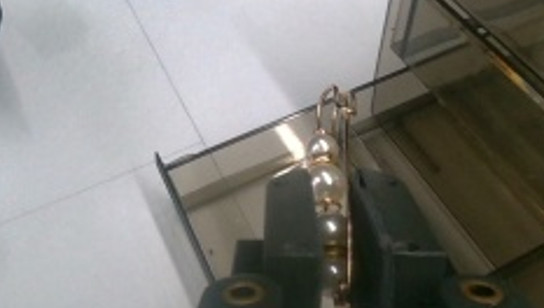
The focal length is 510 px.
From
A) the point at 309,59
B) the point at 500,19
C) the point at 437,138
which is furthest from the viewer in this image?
the point at 309,59

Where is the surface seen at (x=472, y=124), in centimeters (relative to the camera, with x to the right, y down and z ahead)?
(6.0, -0.9, 15.0)

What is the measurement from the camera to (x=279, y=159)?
0.633ft

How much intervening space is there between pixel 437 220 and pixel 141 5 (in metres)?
0.169

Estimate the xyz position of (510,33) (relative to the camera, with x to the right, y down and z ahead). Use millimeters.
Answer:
(59, -29, 124)

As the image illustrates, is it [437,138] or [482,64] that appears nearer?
[482,64]

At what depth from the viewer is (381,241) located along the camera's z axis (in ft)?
0.253

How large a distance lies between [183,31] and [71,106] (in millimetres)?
61

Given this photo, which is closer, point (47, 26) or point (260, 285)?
point (260, 285)

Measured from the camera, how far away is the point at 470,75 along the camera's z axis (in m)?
0.144

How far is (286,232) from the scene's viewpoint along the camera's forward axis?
83 mm

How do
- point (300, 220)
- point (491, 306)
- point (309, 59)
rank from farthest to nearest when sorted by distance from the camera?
1. point (309, 59)
2. point (300, 220)
3. point (491, 306)

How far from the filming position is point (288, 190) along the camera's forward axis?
3.86 inches

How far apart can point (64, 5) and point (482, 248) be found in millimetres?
214

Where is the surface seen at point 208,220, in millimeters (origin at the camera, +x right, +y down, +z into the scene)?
(-22, 24, 180)

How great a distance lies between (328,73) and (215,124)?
0.176 ft

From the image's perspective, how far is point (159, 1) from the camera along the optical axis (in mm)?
249

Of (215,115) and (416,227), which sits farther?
(215,115)

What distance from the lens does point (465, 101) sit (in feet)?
0.489

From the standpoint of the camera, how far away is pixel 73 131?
206 millimetres

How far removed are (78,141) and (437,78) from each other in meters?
0.137

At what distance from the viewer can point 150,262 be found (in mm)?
172

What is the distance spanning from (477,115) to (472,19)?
2.8cm
